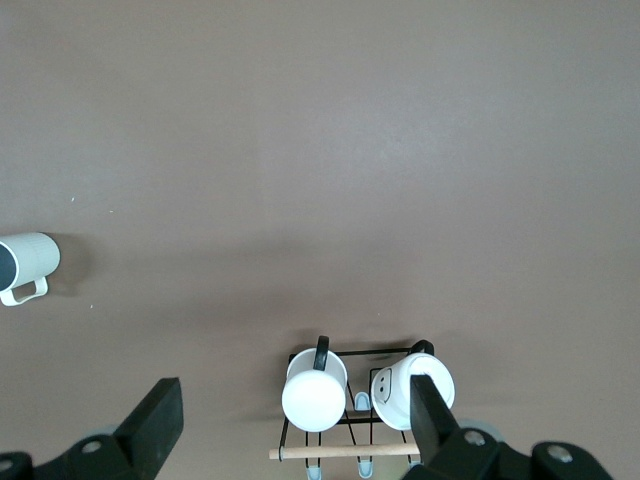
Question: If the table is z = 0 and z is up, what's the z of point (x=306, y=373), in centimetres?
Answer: 13.4

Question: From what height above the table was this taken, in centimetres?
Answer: 62.7

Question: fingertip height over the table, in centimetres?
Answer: 47.3

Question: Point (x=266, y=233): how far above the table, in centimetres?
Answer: 0.0

